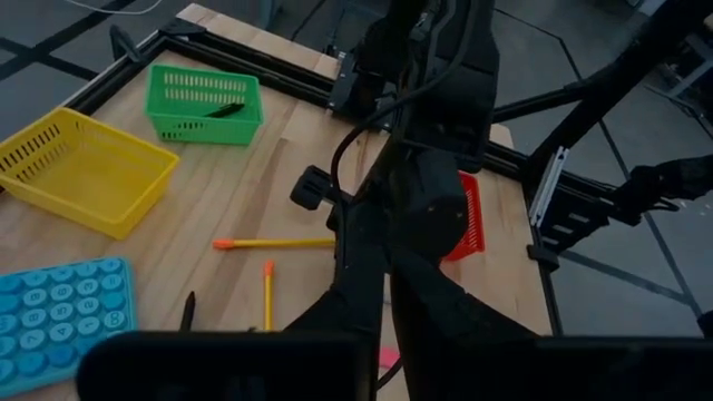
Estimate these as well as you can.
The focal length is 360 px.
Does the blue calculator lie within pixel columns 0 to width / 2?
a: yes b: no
a
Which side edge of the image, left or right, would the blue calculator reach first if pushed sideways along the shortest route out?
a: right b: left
b
